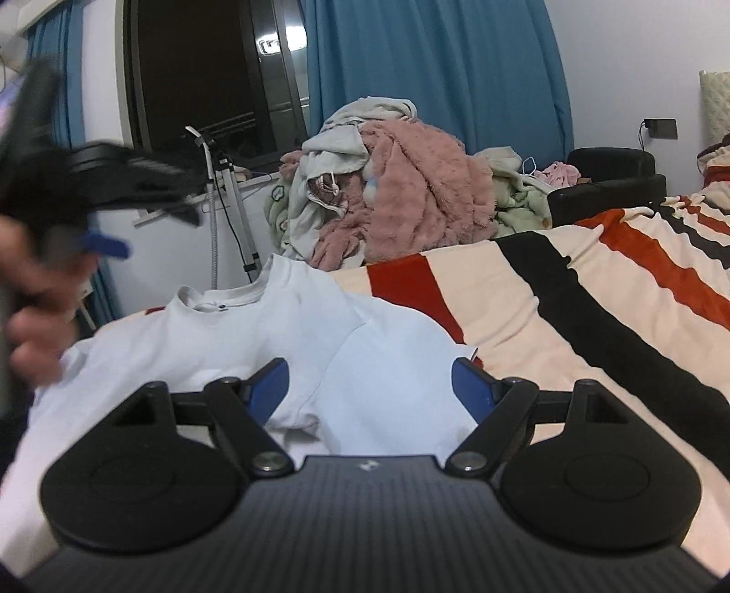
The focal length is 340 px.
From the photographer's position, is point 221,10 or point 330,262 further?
point 221,10

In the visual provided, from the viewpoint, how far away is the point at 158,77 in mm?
1319

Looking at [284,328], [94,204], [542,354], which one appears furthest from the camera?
[284,328]

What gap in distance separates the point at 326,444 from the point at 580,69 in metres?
2.06

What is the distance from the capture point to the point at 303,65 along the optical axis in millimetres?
1460

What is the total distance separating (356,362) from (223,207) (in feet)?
4.09

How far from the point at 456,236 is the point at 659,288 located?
2.465 feet

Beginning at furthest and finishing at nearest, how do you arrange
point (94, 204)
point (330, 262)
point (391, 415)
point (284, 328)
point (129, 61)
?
point (129, 61) → point (330, 262) → point (284, 328) → point (391, 415) → point (94, 204)

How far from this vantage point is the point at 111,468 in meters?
0.04

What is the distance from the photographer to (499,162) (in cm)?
138.6

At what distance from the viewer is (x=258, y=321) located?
1.362ft

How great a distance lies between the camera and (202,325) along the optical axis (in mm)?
428

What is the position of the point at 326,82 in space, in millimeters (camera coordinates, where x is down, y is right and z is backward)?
(-908, -198, -1340)

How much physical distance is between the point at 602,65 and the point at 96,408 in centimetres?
213.7

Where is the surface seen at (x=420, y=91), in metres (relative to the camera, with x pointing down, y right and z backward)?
(-0.926, 0.243, -1.439)

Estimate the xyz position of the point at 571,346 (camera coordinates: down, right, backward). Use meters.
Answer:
(0.066, 0.207, -0.301)

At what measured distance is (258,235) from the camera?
4.800 feet

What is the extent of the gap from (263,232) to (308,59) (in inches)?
32.84

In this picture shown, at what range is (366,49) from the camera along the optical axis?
1.32 metres

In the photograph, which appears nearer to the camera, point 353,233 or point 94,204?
point 94,204

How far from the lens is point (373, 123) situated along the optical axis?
103.3cm

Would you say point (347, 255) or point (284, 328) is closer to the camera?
point (284, 328)

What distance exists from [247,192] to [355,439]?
144.3 centimetres
